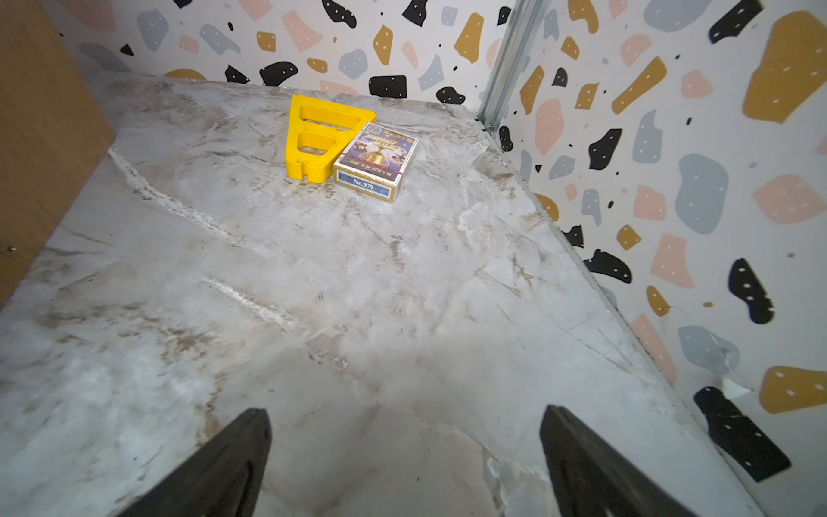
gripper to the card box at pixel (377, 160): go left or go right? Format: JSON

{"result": "left"}

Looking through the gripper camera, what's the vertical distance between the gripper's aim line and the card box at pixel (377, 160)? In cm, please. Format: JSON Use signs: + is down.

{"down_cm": -4.2}

